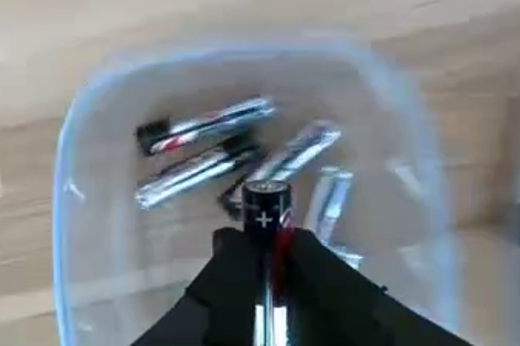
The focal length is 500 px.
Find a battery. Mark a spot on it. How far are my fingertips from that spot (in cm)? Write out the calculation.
Where the fingertips would meet: at (273, 256), depth ~ 11.0 cm
Battery: at (163, 134), depth ~ 16.3 cm
Ahead = object depth - fingertip depth = 16.3 - 11.0 = 5.3 cm
Right of the fingertips ~ -3.1 cm
Down from the fingertips ~ -3.1 cm
Straight-line distance = sqrt(ahead**2 + right**2 + down**2) = sqrt(5.3**2 + (-3.1)**2 + (-3.1)**2) = 6.9 cm
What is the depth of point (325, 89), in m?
0.16
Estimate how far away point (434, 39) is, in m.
0.16
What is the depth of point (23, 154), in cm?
16.7
